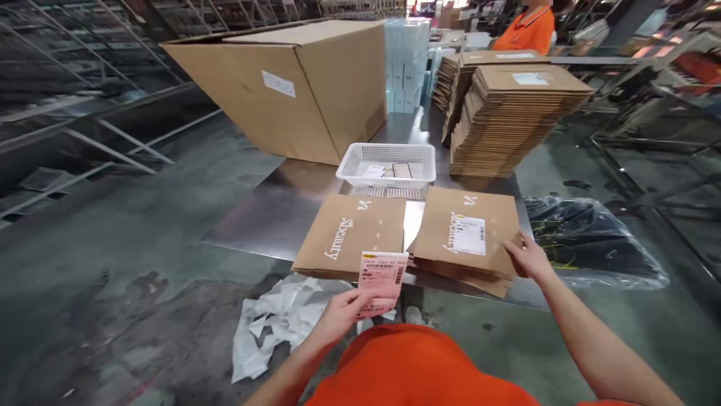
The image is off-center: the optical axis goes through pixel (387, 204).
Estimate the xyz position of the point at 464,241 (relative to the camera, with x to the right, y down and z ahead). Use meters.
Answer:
(0.197, 0.125, 0.458)

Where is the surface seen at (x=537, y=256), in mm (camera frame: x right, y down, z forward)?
(326, 150, 387)

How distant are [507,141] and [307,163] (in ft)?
3.055

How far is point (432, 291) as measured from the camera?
3.849ft

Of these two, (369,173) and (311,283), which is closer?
(369,173)

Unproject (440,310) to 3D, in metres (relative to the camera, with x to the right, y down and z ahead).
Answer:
(0.339, 0.883, 1.126)

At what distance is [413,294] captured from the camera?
45.55 inches

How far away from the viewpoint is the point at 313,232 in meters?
0.503

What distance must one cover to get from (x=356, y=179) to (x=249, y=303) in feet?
4.338

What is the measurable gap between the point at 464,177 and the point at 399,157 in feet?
1.098

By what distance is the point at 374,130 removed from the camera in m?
1.116

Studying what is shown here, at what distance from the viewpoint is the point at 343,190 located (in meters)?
0.830

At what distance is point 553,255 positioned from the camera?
0.967m

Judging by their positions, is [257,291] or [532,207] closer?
[532,207]

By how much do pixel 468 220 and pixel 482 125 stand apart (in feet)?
1.409

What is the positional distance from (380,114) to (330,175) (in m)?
0.606

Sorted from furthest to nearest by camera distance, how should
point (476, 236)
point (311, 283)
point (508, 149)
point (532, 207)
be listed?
point (311, 283) > point (532, 207) > point (508, 149) > point (476, 236)

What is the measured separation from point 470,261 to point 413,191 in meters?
0.460

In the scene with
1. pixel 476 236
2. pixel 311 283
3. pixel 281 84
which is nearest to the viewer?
pixel 476 236

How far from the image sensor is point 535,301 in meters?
0.489

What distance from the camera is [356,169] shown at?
900 mm

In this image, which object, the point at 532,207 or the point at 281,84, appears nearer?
the point at 281,84

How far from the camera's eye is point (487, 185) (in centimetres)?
81.5
